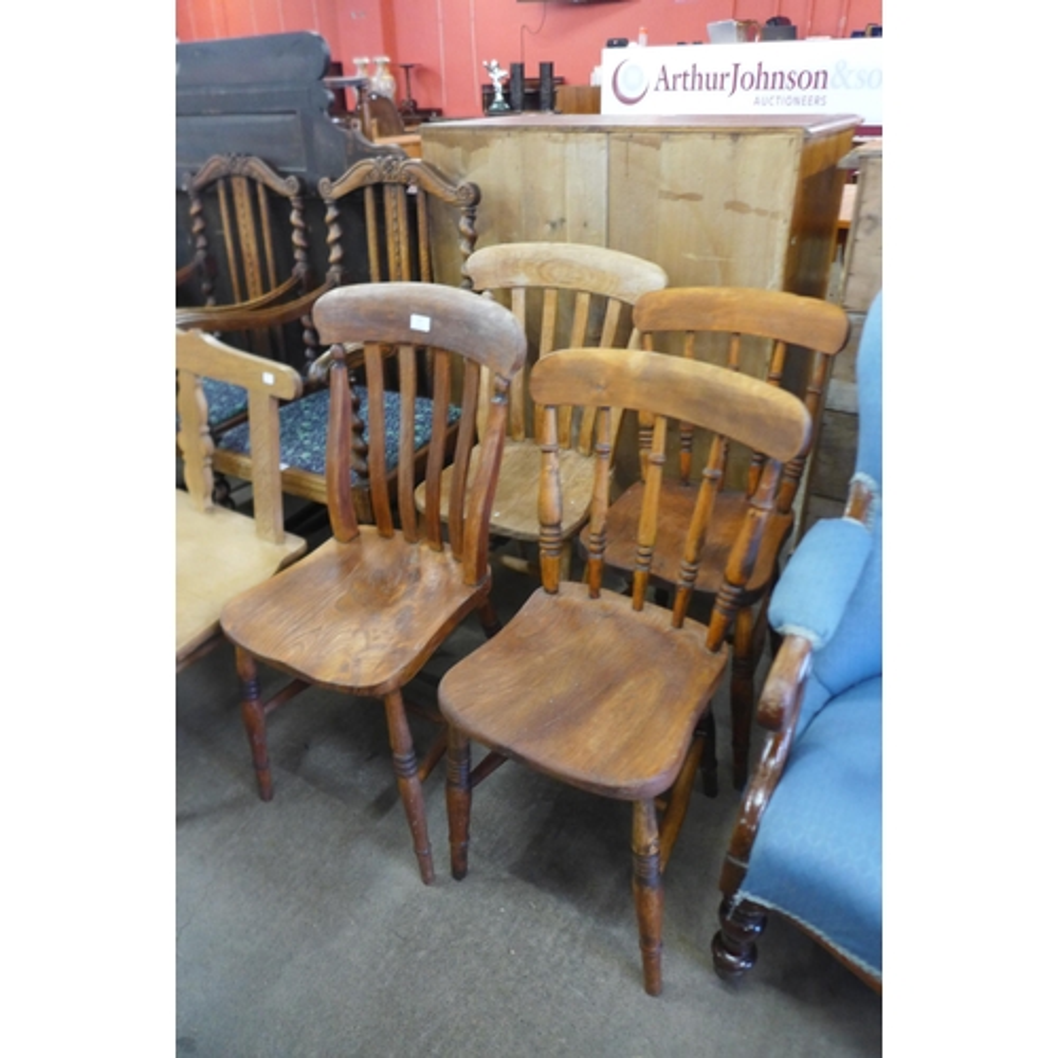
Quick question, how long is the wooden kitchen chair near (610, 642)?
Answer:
0.97 m
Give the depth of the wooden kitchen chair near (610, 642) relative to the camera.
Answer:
1.78 m
